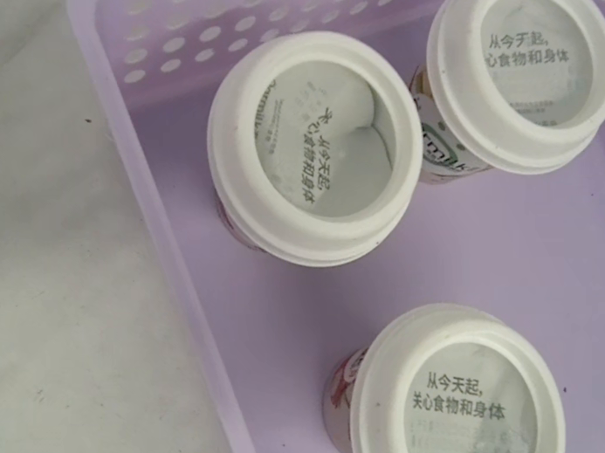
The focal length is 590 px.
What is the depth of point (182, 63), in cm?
22.9
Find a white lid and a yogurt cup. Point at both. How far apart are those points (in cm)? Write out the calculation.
White lid: pixel (522, 13), depth ≈ 20.7 cm
Yogurt cup: pixel (441, 406), depth ≈ 18.6 cm
Offset in the image plane ≈ 12.9 cm
Depth offset = 20.7 - 18.6 = 2.1 cm
Straight-line distance = sqrt(offset in the image plane^2 + depth offset^2) = sqrt(12.9^2 + 2.1^2) = 13.1 cm
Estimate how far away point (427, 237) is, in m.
0.274
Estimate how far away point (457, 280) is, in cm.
27.6
